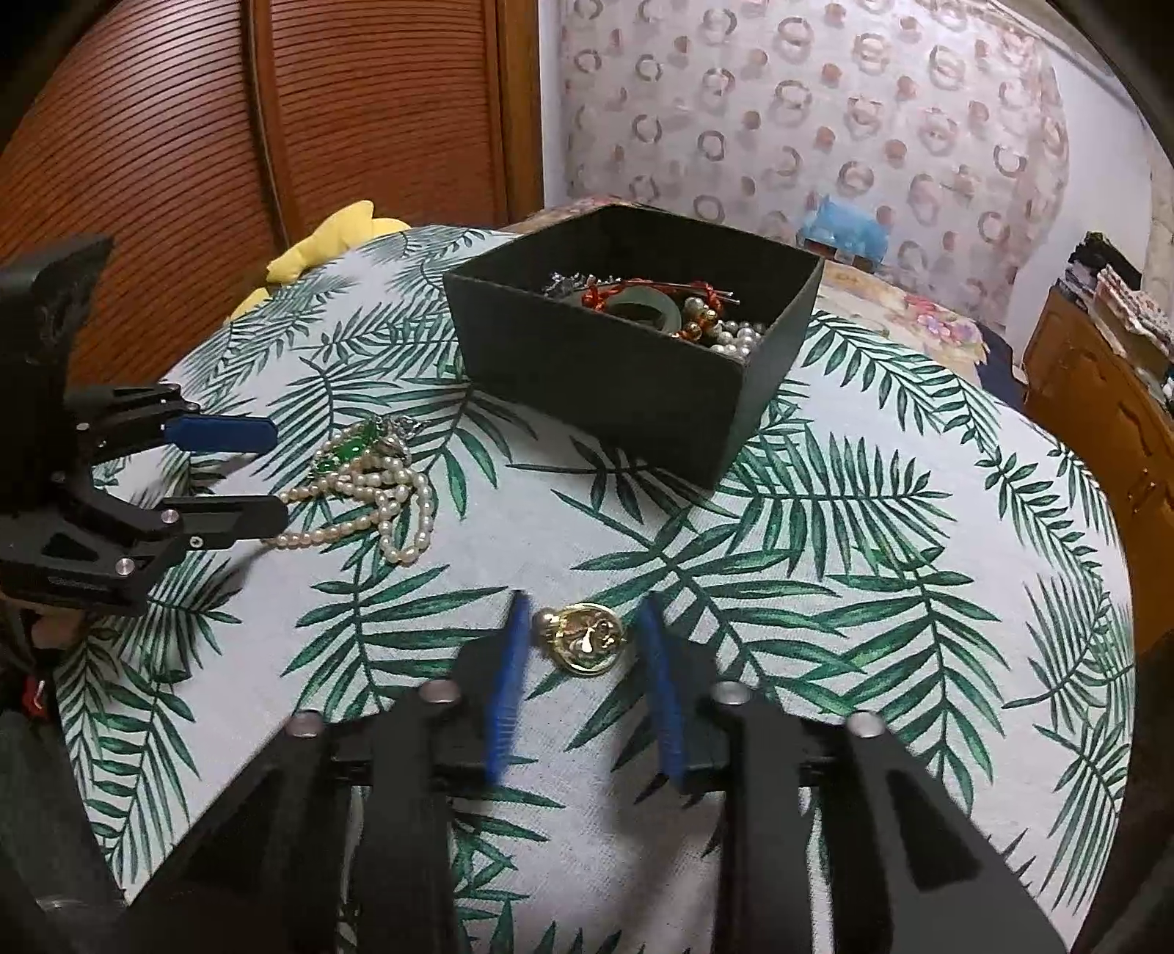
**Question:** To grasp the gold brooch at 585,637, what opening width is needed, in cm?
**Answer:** Around 2.2 cm.

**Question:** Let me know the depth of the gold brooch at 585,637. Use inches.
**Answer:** Around 4.8 in.

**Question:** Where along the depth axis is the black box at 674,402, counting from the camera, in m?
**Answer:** Around 0.138 m.

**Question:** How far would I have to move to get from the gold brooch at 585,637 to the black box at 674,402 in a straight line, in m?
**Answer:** Around 0.076 m.

